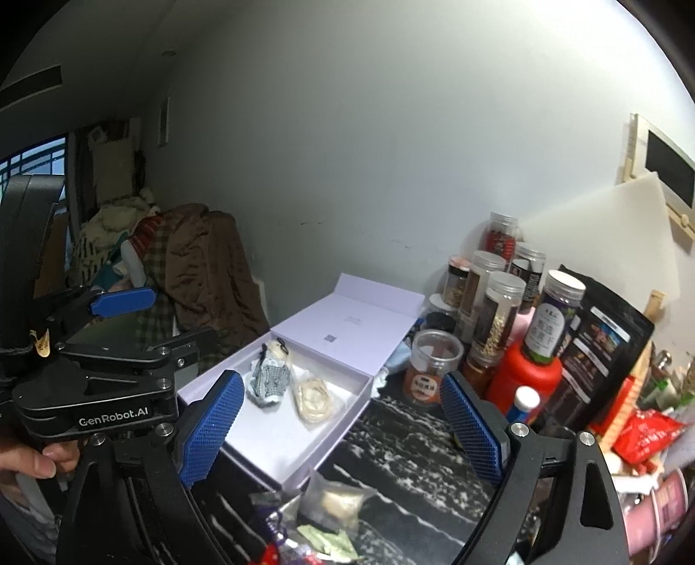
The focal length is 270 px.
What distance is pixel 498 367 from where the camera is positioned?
348 mm

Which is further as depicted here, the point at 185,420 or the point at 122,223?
the point at 122,223

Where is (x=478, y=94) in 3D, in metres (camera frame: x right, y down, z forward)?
(0.269, -0.403, 0.368)

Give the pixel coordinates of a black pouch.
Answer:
(594, 342)

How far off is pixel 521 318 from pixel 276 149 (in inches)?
32.14

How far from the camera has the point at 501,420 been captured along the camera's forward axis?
0.237 ft

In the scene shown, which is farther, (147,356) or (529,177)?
(529,177)

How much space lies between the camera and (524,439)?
61mm

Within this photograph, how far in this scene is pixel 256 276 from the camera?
1054 mm

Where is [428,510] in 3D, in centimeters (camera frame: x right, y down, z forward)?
(10.9, 27.4, 25.0)

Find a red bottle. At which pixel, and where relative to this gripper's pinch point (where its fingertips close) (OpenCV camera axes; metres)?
(523, 375), offset (0.237, 0.067, 0.156)

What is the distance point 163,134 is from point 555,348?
7.628 ft

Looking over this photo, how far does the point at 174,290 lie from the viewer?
2.396 feet

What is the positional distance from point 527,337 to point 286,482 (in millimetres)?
354

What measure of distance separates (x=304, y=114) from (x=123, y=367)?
0.79 metres

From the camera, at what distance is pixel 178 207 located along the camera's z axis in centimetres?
78.7

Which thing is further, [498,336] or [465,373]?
[465,373]

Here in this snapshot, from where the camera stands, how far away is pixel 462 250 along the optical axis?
1.715ft

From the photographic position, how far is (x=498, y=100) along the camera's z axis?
13.69 inches

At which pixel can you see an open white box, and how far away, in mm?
[278, 470], 299 mm

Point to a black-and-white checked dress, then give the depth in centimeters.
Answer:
(268, 377), 39.5 centimeters
